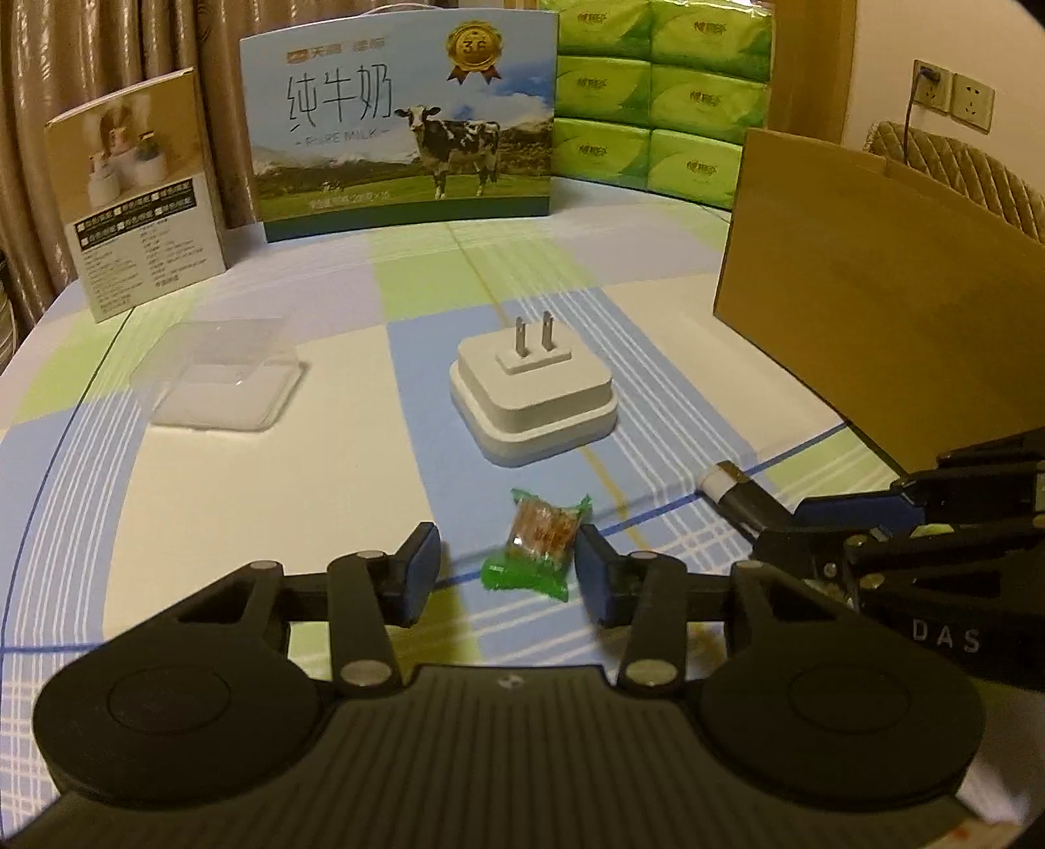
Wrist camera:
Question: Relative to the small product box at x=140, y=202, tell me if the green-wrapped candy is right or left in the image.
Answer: right

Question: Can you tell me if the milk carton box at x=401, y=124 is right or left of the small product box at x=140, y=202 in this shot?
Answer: right

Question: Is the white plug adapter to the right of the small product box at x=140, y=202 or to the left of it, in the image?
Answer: right

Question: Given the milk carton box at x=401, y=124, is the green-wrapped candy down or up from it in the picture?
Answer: down

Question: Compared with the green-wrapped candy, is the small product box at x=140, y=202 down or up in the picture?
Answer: up

